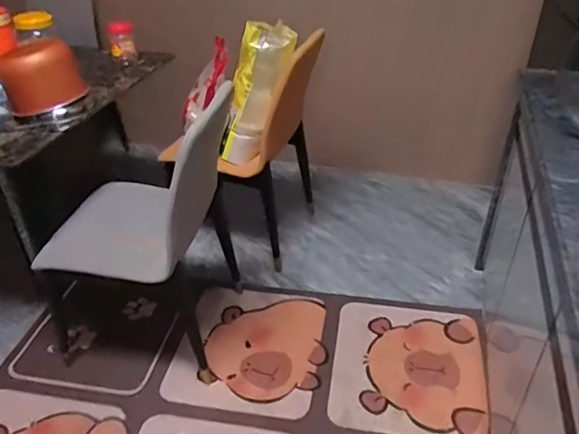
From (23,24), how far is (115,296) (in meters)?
1.000

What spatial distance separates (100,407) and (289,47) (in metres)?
1.282

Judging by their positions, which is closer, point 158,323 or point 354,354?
point 354,354

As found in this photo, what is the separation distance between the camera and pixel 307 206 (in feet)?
7.787

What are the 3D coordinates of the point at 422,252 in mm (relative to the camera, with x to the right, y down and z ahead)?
(538, 142, 2082)

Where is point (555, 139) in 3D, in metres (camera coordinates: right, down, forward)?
(0.631, -0.184, 1.227)

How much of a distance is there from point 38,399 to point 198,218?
83.0 cm

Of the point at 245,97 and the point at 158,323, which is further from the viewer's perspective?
the point at 158,323

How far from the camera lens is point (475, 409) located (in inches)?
59.05

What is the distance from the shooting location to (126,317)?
77.85 inches

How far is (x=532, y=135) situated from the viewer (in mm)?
1257

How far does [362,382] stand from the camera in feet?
5.290

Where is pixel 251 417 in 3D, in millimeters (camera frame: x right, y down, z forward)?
(-116, 611, 1572)

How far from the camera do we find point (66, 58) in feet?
4.987

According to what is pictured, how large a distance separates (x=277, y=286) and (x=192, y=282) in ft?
1.123

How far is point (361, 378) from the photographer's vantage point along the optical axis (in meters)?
1.624

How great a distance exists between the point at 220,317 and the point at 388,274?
671 millimetres

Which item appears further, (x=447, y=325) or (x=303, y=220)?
(x=303, y=220)

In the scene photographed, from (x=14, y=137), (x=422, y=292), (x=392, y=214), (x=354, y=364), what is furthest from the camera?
(x=392, y=214)

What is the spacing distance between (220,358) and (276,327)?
230 millimetres

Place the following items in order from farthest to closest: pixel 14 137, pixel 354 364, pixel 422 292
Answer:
pixel 422 292
pixel 354 364
pixel 14 137

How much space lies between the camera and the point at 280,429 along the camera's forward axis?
1528 millimetres

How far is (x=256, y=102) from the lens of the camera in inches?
67.17
